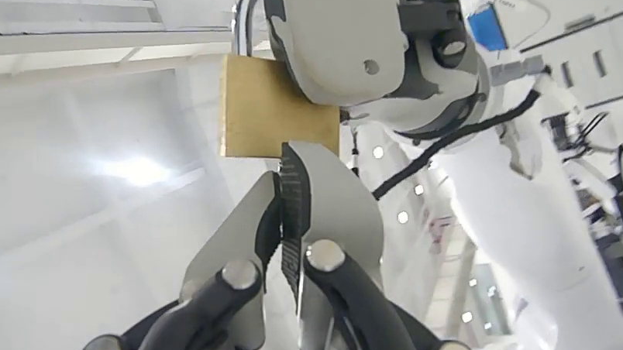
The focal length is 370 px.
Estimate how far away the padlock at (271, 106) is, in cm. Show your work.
True size: about 4.0 cm
Opposite edges: (220, 106), (337, 108)
Size in pixels = sqrt((337 - 220)^2 + (108 - 106)^2) = 117 px
Distance from the camera = focal length * true size / size in pixels = 370 * 4.0 / 117 = 12.6 cm
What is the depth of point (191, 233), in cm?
353.5
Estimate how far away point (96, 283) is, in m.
2.890
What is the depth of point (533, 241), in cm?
27.2
